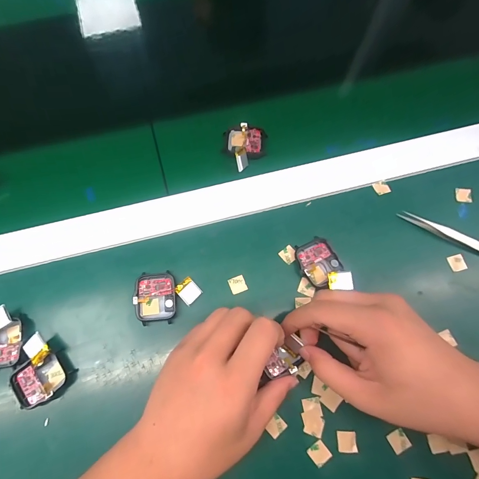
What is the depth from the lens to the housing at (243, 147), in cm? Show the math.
Edges: (226, 152), (263, 130)
Physical size across the line of sight ≈ 4.7 cm
Size in pixels = √((263 − 226)² + (152 − 130)²) = 43 px
Focal length ≈ 300 px
Depth = focal length × physical size ÷ size in pixels = 300 × 4.7 ÷ 43 = 32.8 cm
